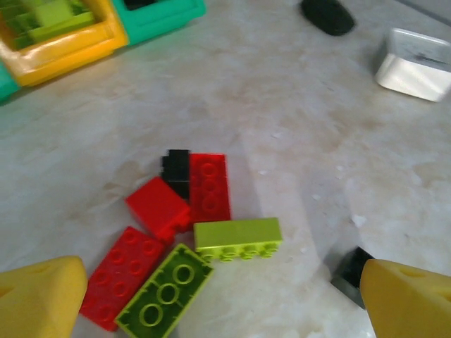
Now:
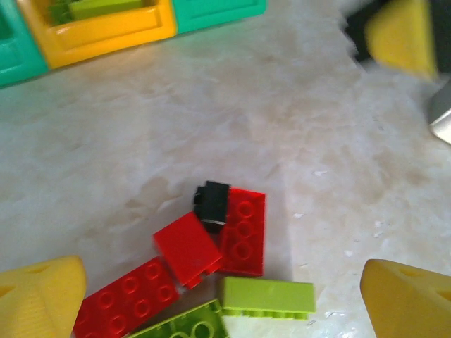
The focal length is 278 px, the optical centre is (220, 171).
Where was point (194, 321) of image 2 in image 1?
[175, 266]
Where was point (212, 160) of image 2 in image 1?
[177, 140]
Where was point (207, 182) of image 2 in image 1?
[169, 151]
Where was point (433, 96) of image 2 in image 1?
[374, 55]
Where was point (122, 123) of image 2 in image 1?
[92, 124]
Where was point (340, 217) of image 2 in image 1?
[302, 168]
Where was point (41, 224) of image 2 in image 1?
[29, 216]
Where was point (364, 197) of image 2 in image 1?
[323, 148]
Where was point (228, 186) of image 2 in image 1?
[188, 151]
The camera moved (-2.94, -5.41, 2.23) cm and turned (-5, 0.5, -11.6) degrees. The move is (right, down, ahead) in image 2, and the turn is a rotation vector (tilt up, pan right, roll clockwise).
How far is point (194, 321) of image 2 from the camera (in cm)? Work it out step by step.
In image 1: (175, 266)
Lens distortion: small
With the camera's turn undone = (175, 266) rotated by (5, -0.5, 11.6) degrees = (158, 229)
Shift in y = 229 − 321 = -92 px
Pixels from centre = 229 − 171 = 58 px
Depth = (focal length × move down − pixels from centre × move ahead) ÷ shift = (278 × (-5.41) − 58 × 2.23) ÷ (-92) = (-1503.98 − 129.34) ÷ (-92) = -1633.32 ÷ (-92) = 17.8 cm
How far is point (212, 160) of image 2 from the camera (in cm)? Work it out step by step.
In image 1: (177, 140)
Lens distortion: small
With the camera's turn undone = (177, 140) rotated by (5, -0.5, 11.6) degrees = (184, 107)
Shift in y = 107 − 160 = -53 px
Pixels from centre = 107 − 171 = -64 px
Depth = (focal length × move down − pixels from centre × move ahead) ÷ shift = (278 × (-5.41) − (-64) × 2.23) ÷ (-53) = (-1503.98 − (-142.72)) ÷ (-53) = -1361.26 ÷ (-53) = 25.7 cm
